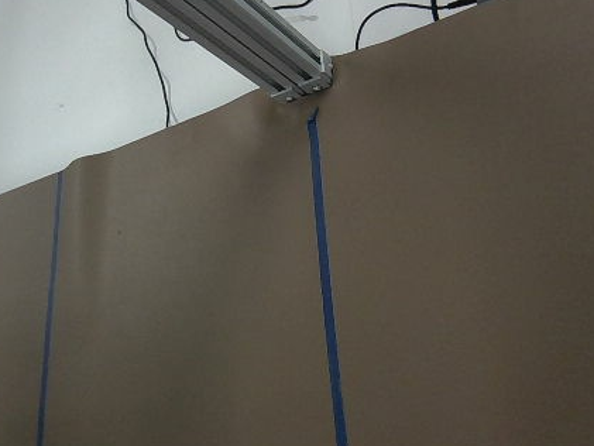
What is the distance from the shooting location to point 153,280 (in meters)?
0.72

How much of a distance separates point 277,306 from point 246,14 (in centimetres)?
27.1

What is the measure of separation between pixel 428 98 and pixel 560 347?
237mm

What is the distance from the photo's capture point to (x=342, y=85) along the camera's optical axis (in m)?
0.64

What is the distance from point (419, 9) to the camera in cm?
73.9

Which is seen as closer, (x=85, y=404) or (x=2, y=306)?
(x=85, y=404)

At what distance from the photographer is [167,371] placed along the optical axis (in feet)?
2.23

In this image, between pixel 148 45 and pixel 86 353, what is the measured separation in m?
0.49

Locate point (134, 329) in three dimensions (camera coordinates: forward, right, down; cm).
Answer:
(72.0, -18.0, 11.8)

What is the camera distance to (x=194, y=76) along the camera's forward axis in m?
0.92

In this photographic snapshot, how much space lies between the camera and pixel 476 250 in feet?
1.76

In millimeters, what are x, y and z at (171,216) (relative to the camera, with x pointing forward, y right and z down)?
(732, -142, -7)

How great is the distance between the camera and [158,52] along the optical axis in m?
0.98

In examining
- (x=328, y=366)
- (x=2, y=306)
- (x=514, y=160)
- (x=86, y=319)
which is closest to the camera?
(x=514, y=160)

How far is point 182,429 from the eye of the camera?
0.65 m

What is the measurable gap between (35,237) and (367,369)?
517 mm

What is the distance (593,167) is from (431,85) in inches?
6.21

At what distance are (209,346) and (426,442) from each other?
9.29 inches

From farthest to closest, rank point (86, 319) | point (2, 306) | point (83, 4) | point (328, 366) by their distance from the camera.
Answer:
point (83, 4) → point (2, 306) → point (86, 319) → point (328, 366)

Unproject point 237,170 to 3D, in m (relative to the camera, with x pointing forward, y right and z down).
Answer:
(0.693, -0.063, -0.057)

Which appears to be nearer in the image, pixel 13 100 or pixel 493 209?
pixel 493 209

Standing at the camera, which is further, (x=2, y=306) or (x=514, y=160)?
(x=2, y=306)

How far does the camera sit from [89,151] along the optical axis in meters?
1.01
